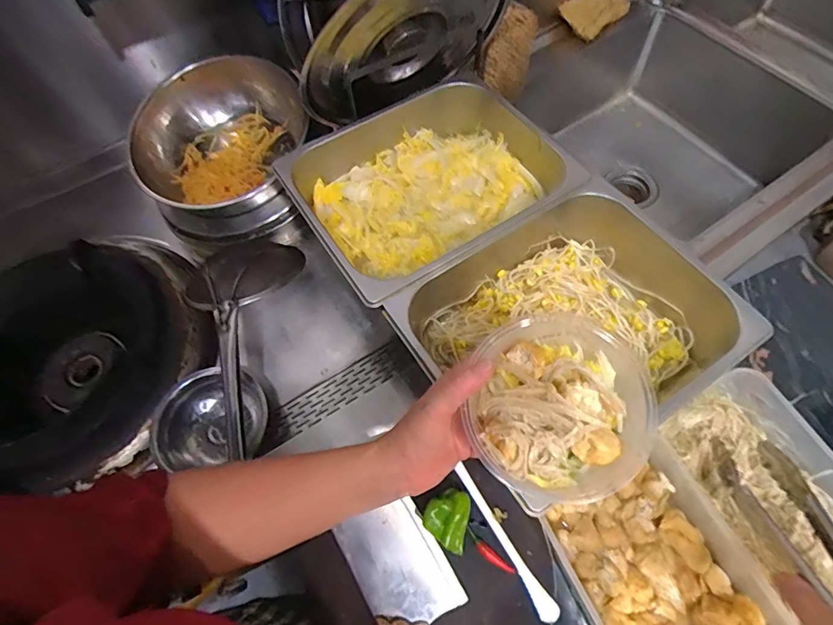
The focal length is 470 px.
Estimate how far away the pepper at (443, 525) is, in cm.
47.3
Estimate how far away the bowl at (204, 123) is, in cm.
72.6
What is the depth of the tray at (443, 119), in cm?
61.5
